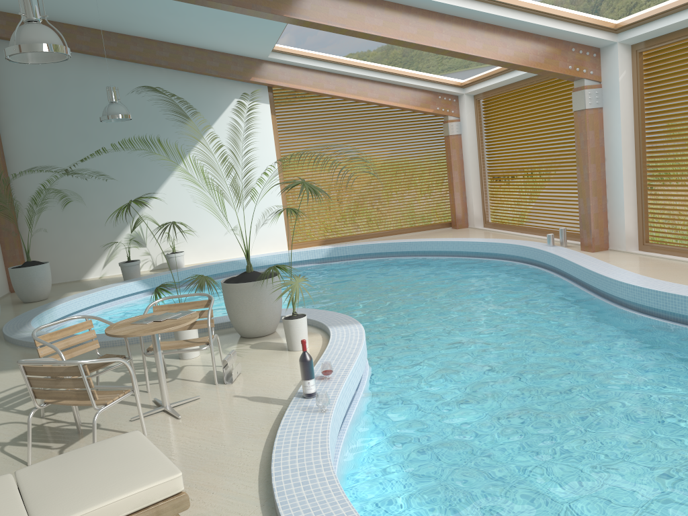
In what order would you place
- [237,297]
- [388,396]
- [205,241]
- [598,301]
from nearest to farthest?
[388,396] → [237,297] → [598,301] → [205,241]

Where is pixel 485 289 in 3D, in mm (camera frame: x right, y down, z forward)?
(2081, 460, 8768)

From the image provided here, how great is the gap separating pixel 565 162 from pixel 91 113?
30.8 feet

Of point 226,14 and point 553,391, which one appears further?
point 226,14

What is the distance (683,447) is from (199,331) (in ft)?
16.6

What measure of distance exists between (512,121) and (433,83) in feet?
6.47

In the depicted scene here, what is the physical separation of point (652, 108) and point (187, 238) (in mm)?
9148

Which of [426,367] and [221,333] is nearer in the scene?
[426,367]

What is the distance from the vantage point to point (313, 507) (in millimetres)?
2973

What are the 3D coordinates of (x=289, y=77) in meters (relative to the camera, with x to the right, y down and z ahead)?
(-1.16, -3.85, 12.73)

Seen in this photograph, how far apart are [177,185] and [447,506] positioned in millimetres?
10630

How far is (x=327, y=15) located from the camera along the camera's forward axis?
25.8 feet

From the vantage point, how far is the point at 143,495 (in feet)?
8.67

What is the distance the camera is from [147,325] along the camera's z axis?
14.8 feet

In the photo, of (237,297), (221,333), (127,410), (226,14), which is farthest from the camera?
(226,14)

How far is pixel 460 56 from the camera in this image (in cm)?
855

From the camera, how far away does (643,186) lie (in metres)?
8.77

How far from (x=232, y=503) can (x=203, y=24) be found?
30.0 ft

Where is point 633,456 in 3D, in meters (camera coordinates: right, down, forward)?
(1.82, 1.25, 3.75)

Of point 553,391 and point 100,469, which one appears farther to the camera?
point 553,391

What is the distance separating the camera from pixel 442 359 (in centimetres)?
595

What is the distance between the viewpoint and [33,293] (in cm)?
1041

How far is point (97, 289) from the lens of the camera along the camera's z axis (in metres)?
10.6
